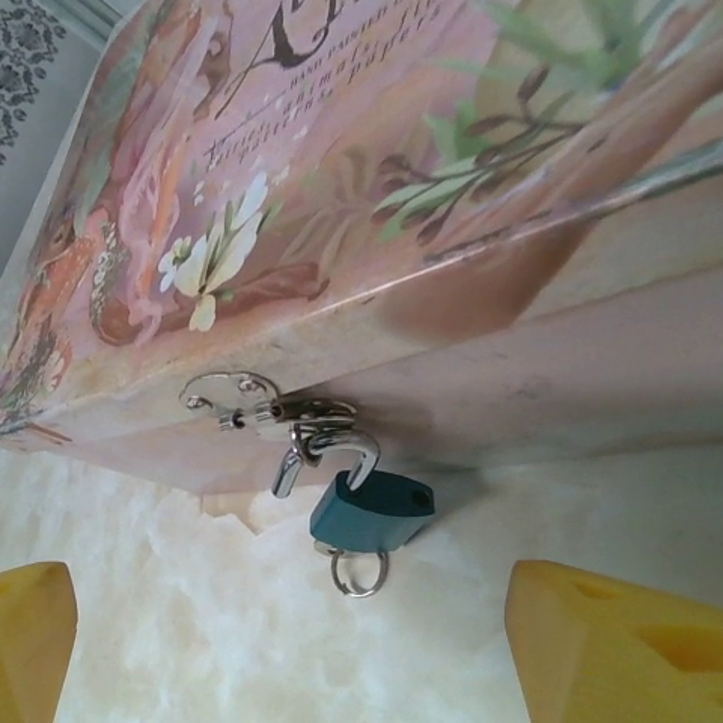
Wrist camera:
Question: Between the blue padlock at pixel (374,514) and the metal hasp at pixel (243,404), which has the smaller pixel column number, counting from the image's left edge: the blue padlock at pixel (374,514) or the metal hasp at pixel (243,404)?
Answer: The metal hasp

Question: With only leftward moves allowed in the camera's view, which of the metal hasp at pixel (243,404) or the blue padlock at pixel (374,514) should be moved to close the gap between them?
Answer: The blue padlock

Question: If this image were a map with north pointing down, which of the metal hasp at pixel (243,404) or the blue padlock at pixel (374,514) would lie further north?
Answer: The blue padlock

